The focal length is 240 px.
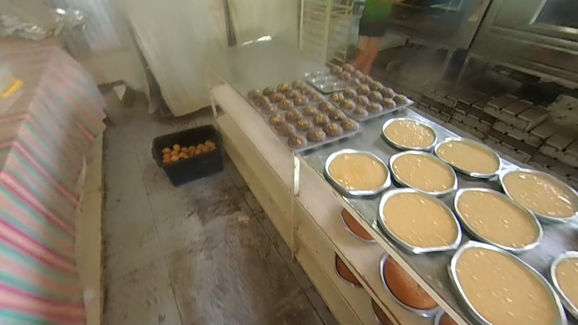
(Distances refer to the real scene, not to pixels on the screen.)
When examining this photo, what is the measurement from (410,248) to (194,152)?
6.046 feet

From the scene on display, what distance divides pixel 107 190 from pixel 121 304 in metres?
0.922

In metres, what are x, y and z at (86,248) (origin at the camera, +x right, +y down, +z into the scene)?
(-1.049, 0.445, 1.260)

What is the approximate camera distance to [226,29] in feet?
7.629

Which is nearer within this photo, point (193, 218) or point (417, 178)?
point (417, 178)

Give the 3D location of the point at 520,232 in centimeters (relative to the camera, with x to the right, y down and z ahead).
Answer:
(60.8, 18.3, 63.6)

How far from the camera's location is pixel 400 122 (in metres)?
1.053

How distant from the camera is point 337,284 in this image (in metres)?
1.062

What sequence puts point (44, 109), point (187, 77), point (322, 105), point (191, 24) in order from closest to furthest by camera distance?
point (322, 105), point (44, 109), point (191, 24), point (187, 77)

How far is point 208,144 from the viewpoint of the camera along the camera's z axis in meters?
2.137

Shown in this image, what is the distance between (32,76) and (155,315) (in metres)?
1.592

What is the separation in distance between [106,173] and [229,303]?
149.3 cm

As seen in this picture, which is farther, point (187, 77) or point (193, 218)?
point (187, 77)

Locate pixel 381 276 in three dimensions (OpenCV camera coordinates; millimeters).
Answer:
(307, 377, 804)

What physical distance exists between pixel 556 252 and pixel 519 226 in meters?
0.088

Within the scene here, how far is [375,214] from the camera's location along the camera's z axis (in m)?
0.686

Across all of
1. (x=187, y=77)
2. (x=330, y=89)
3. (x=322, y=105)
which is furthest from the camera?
(x=187, y=77)

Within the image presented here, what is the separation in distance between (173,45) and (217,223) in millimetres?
1674

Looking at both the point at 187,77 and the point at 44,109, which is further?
the point at 187,77

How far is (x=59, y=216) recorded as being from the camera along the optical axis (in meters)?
1.143

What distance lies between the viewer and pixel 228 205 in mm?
1794

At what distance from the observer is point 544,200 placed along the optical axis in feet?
2.453

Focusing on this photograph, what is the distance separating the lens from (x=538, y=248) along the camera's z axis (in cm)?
61.1
